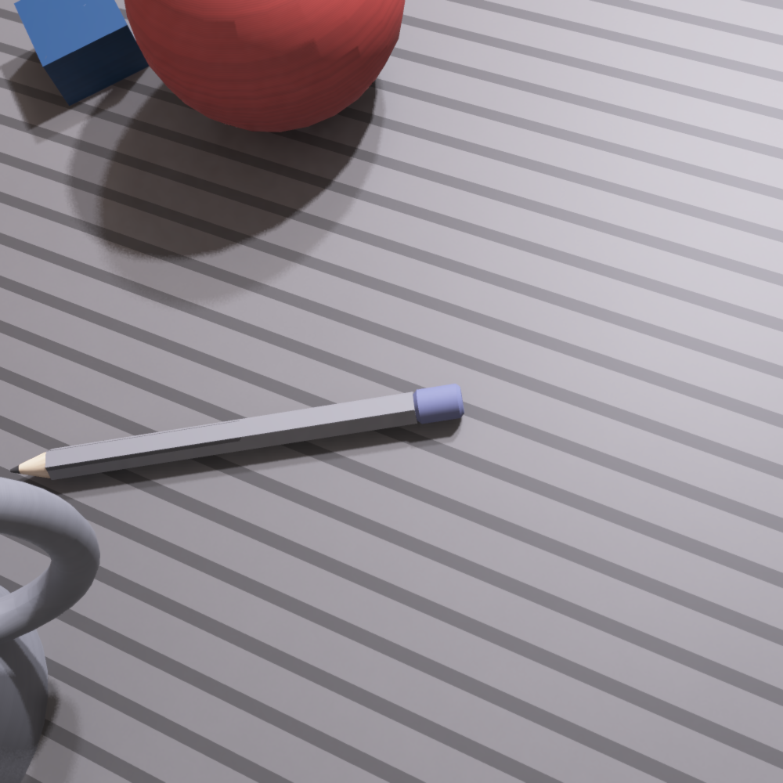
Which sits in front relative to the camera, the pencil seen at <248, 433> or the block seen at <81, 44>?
pencil
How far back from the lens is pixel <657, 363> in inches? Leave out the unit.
10
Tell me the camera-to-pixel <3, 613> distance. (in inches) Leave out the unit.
9
